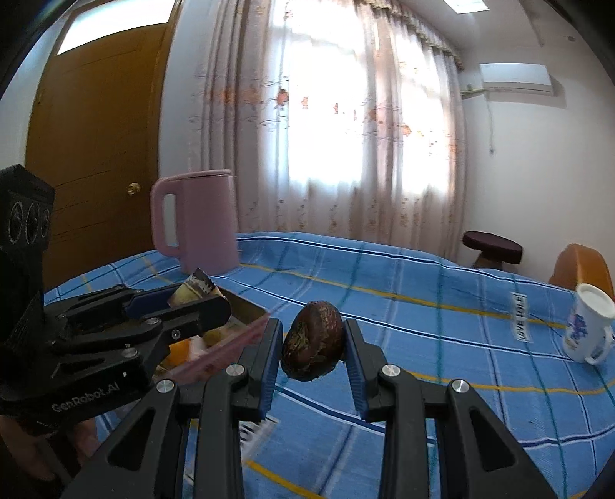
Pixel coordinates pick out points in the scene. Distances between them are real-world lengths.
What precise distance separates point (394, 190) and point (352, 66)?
2.958ft

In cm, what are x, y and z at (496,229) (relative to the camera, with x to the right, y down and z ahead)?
(185.9, -35.0, 179.0)

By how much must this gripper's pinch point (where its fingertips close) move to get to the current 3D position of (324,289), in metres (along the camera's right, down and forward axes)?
(0.024, 0.006, 0.274)

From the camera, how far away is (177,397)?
6.1cm

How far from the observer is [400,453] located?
0.041 metres

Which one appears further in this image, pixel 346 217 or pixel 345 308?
pixel 346 217

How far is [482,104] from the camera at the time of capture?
1.506 metres

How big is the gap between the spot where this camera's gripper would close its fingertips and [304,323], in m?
0.019

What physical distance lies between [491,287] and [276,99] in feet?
3.868

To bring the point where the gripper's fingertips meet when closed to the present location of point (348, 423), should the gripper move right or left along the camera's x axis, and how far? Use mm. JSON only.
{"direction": "right", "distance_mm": 32}

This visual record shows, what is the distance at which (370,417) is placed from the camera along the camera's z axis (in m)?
0.064

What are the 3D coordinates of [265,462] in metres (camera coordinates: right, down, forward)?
(-0.034, 0.150, 0.129)

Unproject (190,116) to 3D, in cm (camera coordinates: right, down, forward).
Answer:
(-51.4, -63.8, 77.3)

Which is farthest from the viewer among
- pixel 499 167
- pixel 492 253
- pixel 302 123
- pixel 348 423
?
pixel 499 167

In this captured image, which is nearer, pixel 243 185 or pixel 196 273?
pixel 196 273

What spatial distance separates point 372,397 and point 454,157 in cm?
241.1

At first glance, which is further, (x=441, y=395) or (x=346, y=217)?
(x=346, y=217)

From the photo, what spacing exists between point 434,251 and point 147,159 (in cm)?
223.8

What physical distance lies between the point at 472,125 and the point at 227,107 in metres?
2.339

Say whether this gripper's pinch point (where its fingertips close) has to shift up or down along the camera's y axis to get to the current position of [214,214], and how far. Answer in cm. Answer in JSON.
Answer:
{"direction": "up", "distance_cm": 13.6}

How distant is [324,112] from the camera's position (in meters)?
1.097

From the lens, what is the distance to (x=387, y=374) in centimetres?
7.3

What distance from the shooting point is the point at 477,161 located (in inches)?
70.49

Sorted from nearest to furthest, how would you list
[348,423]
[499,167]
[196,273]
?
1. [196,273]
2. [348,423]
3. [499,167]

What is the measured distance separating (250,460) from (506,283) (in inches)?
17.06

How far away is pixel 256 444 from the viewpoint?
0.474 feet

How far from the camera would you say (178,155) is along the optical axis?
84.3cm
